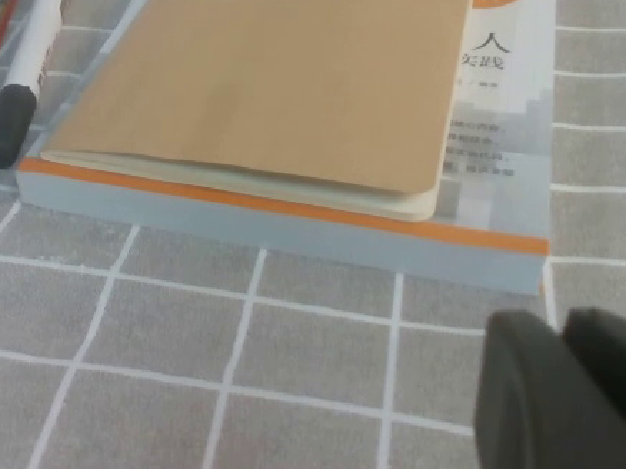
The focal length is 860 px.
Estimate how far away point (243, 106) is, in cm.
31.8
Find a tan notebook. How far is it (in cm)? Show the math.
Position in the image: (289, 60)
Edges: (138, 17), (456, 67)
Size in the image = √((456 − 138)² + (67 − 17)²) = 322 px
Physical size ≈ 13.5 cm
Distance = focal length × physical size / size in the image = 860 × 13.5 / 322 = 36.1 cm
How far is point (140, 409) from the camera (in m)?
0.255
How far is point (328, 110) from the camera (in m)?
0.313
